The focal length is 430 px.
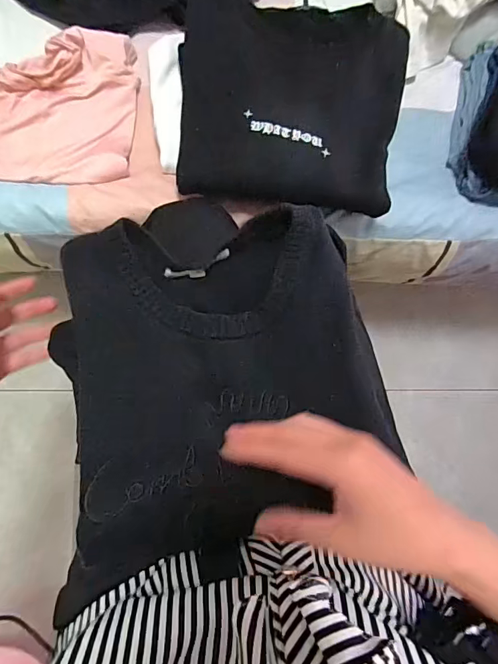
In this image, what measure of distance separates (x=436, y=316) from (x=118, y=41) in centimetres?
87.8

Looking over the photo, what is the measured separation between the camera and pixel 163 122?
1.803ft

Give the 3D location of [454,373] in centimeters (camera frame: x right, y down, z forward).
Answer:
(49.7, 9.5, 107.5)

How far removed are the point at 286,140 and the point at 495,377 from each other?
86.5 cm

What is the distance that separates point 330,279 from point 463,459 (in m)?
0.791

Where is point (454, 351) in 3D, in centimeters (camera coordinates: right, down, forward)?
(49.4, 4.3, 106.6)

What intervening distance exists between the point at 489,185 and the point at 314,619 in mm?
593

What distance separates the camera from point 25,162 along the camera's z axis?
0.520 m

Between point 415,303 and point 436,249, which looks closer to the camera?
point 436,249

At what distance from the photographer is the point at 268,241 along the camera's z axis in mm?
379

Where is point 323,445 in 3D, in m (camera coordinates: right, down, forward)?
(0.050, 0.075, 0.296)

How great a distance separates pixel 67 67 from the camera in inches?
20.92

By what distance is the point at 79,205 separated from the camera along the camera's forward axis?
0.522 m

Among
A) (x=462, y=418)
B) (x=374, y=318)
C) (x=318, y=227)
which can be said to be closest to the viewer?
(x=318, y=227)

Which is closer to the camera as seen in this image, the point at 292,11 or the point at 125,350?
the point at 125,350

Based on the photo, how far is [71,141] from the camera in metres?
0.538

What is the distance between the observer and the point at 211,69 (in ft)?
1.576

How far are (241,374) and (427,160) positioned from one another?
484 mm

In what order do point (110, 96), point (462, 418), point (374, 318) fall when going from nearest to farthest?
point (110, 96) → point (462, 418) → point (374, 318)

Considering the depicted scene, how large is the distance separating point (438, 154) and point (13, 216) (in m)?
0.612

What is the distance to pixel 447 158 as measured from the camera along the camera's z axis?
2.169 feet

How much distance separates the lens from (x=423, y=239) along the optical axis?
61.6 centimetres

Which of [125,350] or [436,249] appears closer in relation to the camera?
[125,350]
